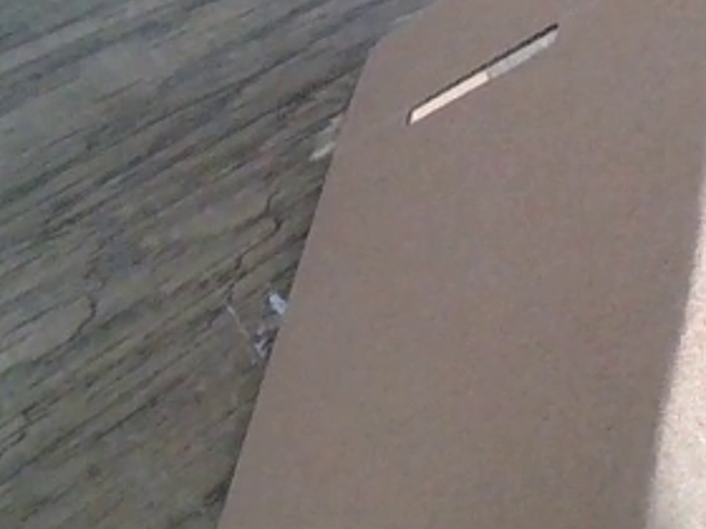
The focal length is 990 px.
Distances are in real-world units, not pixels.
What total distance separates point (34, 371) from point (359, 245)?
0.070 metres

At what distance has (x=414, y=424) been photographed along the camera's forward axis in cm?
14.6

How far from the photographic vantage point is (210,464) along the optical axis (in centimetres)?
21.8

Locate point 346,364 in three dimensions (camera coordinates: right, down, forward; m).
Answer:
(-0.001, 0.018, 0.178)

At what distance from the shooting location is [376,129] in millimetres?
215

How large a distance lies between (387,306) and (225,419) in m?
0.065

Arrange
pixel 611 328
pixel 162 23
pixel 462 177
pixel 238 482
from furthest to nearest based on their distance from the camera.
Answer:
1. pixel 162 23
2. pixel 238 482
3. pixel 462 177
4. pixel 611 328

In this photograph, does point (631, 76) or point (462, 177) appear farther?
point (462, 177)

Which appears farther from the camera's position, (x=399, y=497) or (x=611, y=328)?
(x=399, y=497)

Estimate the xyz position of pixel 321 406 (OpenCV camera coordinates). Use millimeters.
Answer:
(-5, 26, 181)

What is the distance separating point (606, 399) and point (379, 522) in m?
0.049

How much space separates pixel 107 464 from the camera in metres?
0.209

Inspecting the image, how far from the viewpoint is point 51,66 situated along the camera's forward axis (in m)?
0.217

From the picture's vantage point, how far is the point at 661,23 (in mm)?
126

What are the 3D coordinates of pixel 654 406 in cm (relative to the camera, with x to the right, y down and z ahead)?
(3.1, 1.5, 10.0)

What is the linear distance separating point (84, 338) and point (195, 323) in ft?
0.076

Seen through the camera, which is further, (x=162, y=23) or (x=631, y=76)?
(x=162, y=23)

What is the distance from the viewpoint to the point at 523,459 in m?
0.117

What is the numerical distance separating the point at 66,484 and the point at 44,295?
0.038 meters

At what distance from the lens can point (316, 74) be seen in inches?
9.56

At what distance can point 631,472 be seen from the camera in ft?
0.325

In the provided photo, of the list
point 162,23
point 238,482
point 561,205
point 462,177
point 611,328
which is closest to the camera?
point 611,328

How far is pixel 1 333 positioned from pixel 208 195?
0.170 feet
